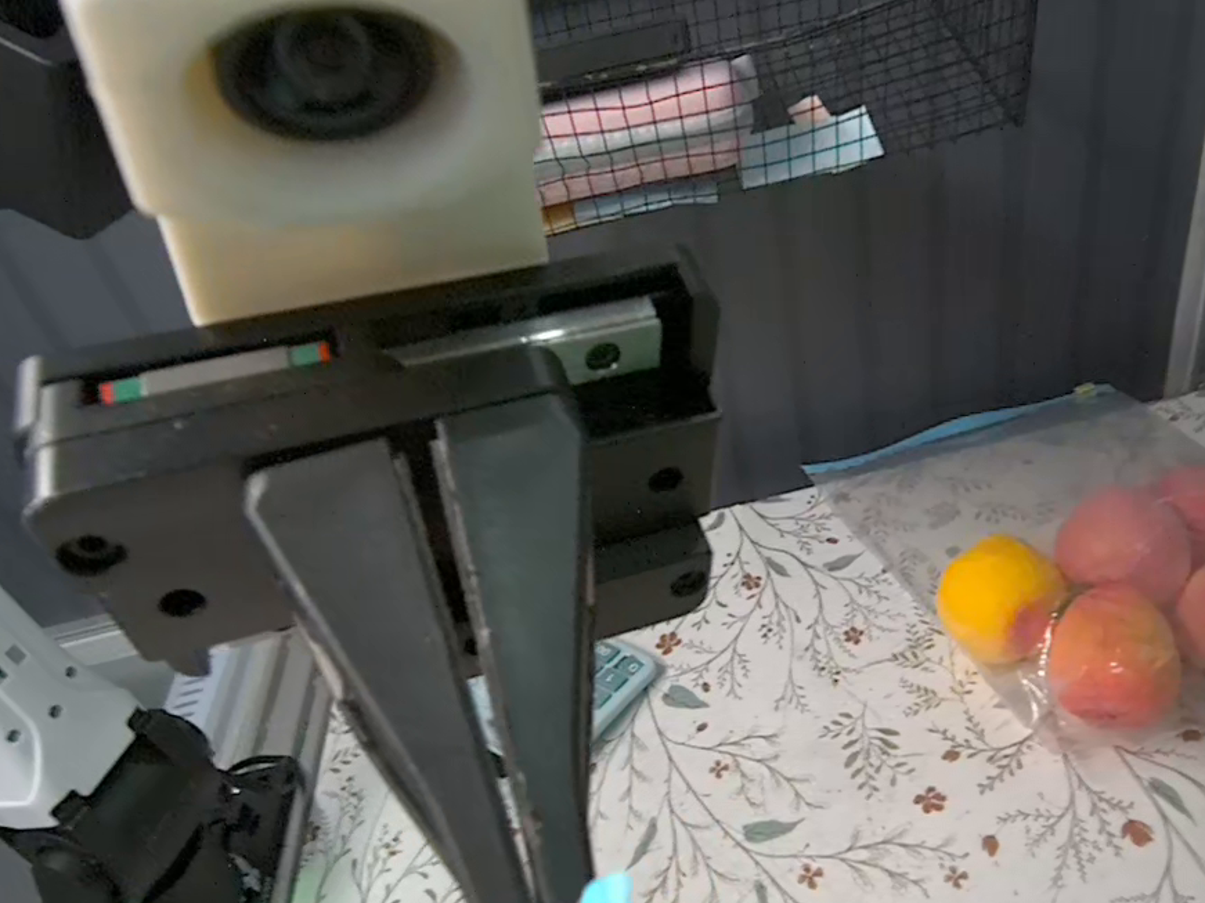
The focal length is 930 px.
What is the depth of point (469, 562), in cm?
12.1
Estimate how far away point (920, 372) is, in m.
0.758
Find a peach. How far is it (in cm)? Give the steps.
Pixel: (1110, 638)
Edges: (1114, 584), (1114, 726)
Apparent span = 726 - 584 = 142 px
Actual span ≈ 7.4 cm
Distance = focal length · actual span / apparent span = 930 · 7.4 / 142 = 48.5 cm
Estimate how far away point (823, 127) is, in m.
0.508
